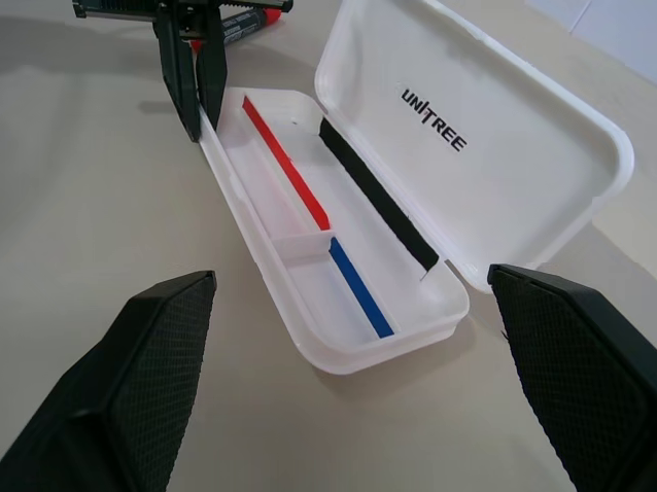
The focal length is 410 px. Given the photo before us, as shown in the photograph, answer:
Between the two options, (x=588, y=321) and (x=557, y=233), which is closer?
(x=588, y=321)

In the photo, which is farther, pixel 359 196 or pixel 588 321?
pixel 359 196

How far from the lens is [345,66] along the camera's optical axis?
29.1 centimetres

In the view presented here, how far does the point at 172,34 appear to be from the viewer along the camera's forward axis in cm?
24.1

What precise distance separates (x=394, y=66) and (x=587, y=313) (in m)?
0.225

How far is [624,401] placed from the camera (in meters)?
0.059

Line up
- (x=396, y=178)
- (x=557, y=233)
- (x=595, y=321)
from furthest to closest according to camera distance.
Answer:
(x=396, y=178) → (x=557, y=233) → (x=595, y=321)

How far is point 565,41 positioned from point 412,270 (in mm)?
644

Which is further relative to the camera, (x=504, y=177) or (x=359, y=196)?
(x=359, y=196)

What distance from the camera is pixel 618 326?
6.6 centimetres

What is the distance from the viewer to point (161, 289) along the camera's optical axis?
0.262 ft

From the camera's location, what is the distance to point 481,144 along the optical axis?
0.218m

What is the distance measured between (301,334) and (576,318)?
0.122 metres

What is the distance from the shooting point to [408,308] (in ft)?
0.755

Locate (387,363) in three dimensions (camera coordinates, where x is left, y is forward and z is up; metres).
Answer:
(-0.029, 0.198, -0.057)

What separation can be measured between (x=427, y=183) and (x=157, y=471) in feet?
0.719

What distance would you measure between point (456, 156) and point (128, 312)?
0.669 feet

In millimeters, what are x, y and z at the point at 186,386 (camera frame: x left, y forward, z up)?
(28, 80, -28)

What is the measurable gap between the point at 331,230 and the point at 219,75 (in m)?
0.125

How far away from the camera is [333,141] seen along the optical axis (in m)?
0.302

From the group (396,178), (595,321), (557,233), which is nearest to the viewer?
(595,321)

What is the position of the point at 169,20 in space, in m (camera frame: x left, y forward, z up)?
(0.096, 0.242, 0.136)

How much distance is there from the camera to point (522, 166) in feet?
0.665
